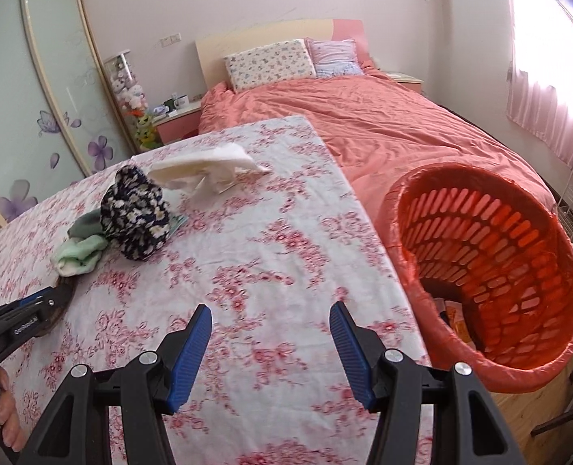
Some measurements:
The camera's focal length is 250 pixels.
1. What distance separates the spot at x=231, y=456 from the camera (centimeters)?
approx. 9.1 centimeters
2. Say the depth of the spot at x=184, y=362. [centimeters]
approx. 7.4 centimeters
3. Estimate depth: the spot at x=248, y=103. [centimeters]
approx. 139.1 centimeters
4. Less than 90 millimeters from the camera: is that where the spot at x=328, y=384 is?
no
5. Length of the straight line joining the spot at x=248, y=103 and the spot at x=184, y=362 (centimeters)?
approx. 157.7 centimeters
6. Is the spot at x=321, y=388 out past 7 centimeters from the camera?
yes
